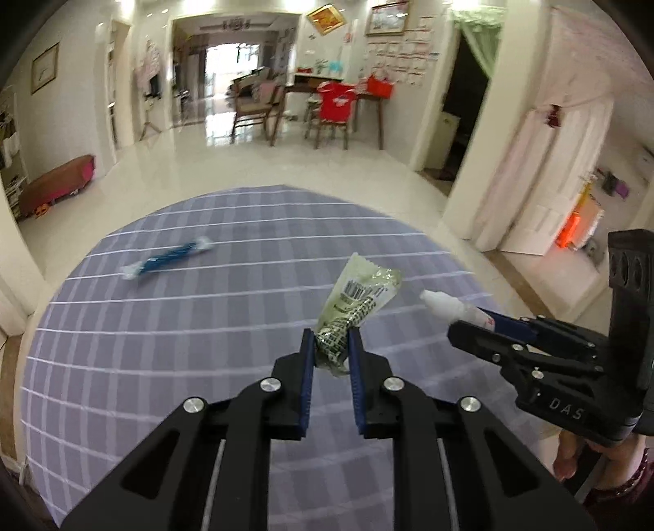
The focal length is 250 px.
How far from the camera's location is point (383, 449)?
13.5 cm

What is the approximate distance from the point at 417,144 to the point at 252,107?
1.938 meters

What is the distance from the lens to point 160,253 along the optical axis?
235 mm

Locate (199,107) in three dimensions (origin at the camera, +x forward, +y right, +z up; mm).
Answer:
(3189, -2238, 2859)

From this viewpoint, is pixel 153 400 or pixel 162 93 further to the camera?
pixel 162 93

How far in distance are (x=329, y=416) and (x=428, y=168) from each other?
312.2 centimetres

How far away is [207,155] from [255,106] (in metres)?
0.846

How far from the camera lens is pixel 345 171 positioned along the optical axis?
89.55 inches

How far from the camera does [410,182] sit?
92.65 inches

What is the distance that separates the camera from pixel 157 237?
0.251 m

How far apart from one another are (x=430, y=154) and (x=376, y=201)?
1316mm

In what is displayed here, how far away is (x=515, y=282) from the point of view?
1499 mm

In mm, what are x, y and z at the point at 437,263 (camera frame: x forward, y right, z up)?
(281, 128, 12)

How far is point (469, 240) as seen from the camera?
1.745 meters

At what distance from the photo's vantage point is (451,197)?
5.732ft

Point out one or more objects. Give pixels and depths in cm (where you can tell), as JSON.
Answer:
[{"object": "bottle", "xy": [450, 306]}, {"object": "low brown bench", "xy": [57, 184]}, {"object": "checked tablecloth", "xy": [164, 347], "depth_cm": 16.5}, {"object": "white door", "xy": [544, 172]}, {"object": "crumpled pale green wrapper", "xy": [360, 298]}]

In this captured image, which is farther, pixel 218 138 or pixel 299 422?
pixel 218 138

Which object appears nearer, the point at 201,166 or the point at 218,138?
the point at 201,166
